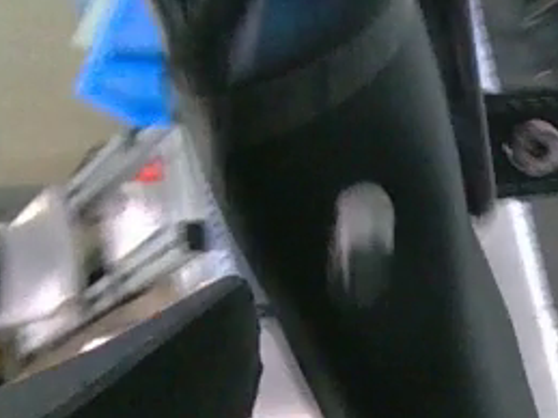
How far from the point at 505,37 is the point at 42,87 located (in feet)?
5.158

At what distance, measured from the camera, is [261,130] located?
0.308ft

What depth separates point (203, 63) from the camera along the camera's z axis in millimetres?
92

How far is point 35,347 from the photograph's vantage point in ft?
3.897

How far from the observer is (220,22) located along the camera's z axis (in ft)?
0.300

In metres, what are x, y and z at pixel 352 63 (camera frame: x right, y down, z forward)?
(0.007, -0.015, 0.094)

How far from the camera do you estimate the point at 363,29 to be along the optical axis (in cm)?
9.4

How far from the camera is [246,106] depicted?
93mm

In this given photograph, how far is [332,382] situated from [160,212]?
2.719 ft

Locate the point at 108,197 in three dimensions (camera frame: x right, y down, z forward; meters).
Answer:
(-0.165, -0.013, 1.029)

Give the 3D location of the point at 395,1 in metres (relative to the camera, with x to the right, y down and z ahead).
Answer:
(0.012, -0.021, 0.095)

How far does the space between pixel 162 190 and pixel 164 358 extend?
811 millimetres

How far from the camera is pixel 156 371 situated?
11.5cm

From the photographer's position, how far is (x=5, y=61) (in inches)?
73.73

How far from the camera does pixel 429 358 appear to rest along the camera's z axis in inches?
4.23
